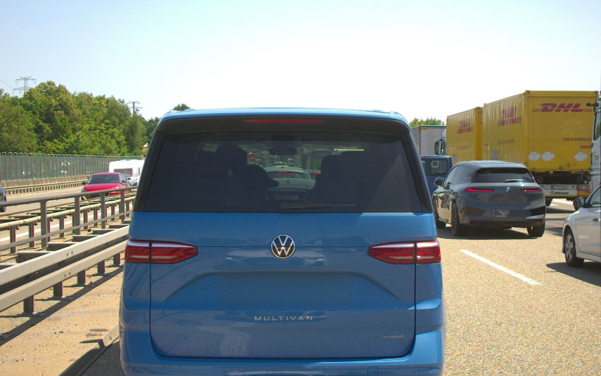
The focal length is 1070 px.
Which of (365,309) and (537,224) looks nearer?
(365,309)

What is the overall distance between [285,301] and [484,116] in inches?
1567

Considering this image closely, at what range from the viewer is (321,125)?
570 cm

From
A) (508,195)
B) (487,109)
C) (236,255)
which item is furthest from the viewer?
(487,109)

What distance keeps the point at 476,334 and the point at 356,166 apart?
459 centimetres

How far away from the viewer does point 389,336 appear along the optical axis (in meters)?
5.65

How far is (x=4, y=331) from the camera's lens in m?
9.08

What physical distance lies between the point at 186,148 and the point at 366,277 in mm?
1200

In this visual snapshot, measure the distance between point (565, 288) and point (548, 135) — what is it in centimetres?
2233

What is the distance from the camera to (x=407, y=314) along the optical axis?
224 inches

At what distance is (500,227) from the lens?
2317 cm

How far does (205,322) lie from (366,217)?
3.31ft

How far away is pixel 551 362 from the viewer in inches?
338

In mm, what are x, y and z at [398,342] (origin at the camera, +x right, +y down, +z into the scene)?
(525, 826, 5648)

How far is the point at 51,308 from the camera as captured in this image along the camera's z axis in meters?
10.9

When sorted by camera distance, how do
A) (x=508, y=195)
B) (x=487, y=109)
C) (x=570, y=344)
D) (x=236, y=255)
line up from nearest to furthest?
(x=236, y=255), (x=570, y=344), (x=508, y=195), (x=487, y=109)

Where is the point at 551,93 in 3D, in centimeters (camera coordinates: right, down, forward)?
(837, -298, 3550)

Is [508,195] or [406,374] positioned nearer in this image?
[406,374]

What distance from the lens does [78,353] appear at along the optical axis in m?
8.28

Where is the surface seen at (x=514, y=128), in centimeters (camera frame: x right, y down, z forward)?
(781, -198, 3874)

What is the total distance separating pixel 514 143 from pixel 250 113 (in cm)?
3380

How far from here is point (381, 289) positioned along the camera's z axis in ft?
18.6

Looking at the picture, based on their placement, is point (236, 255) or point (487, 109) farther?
point (487, 109)
